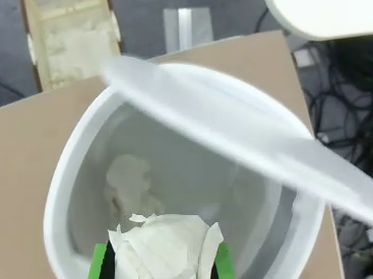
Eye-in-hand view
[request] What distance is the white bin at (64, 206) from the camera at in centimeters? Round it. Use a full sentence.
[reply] The white bin at (64, 206) lies at roughly 17 centimeters from the camera.
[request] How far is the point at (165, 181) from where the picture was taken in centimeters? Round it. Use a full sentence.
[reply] Seen from the camera, the point at (165, 181) lies at a depth of 28 centimeters.
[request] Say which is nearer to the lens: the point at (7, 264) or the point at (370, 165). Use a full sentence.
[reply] In the comparison between the point at (7, 264) and the point at (370, 165), the closer to the camera is the point at (7, 264).
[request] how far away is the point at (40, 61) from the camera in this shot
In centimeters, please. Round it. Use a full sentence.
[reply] The point at (40, 61) is at a depth of 98 centimeters.
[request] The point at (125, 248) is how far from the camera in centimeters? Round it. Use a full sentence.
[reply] In this image, the depth of the point at (125, 248) is roughly 13 centimeters.
